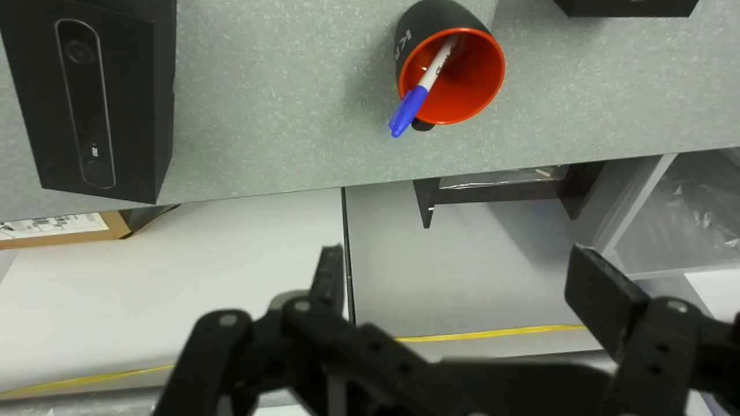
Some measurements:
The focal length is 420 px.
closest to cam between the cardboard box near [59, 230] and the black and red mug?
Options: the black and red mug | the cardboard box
the black and red mug
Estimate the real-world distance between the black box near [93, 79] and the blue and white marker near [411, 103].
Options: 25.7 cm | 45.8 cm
25.7 cm
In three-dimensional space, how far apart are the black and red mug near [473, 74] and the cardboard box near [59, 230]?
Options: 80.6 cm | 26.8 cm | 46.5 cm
80.6 cm
